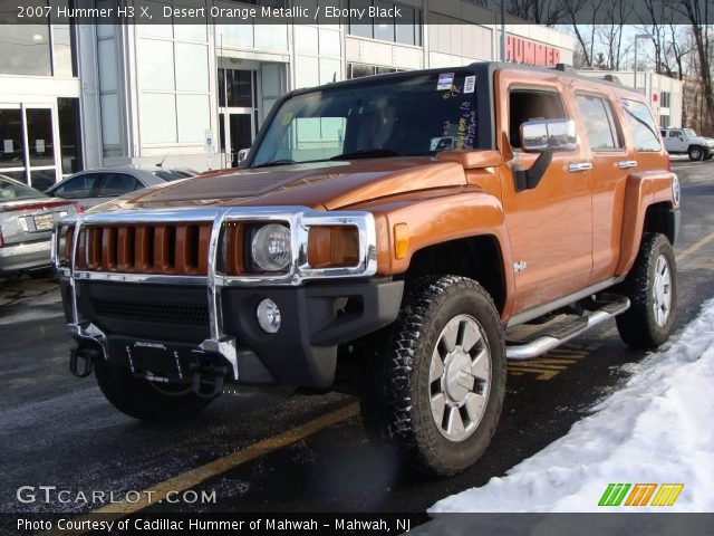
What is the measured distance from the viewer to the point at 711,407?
14.3 ft

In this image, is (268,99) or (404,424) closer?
(404,424)

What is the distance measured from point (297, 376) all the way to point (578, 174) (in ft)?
8.59

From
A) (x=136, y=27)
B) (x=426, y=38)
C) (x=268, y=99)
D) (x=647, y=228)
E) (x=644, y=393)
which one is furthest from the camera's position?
(x=426, y=38)

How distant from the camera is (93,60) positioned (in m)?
20.3

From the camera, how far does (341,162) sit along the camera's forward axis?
4555 millimetres

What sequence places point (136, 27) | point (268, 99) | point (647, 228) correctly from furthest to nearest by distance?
1. point (268, 99)
2. point (136, 27)
3. point (647, 228)

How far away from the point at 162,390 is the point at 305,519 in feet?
5.33

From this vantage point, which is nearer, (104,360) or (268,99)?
(104,360)

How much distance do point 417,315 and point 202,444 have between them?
1.65 metres

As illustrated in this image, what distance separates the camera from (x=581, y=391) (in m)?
5.18

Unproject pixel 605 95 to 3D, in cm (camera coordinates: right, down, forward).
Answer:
(183, -127, 585)

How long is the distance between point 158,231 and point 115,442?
155cm

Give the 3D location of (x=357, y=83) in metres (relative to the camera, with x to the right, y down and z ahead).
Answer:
(0.00, -1.19, 5.11)

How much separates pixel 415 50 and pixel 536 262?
29.1 meters

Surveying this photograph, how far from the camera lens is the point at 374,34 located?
30.0 meters

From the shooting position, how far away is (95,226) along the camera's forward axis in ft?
12.8

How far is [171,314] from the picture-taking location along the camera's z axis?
11.8 feet

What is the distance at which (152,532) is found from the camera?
3.40 meters

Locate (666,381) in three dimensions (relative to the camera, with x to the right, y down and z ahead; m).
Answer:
(1.89, 0.69, 4.83)

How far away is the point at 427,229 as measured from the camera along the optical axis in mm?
3611

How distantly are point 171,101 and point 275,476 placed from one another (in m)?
18.7

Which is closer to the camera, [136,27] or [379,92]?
[379,92]
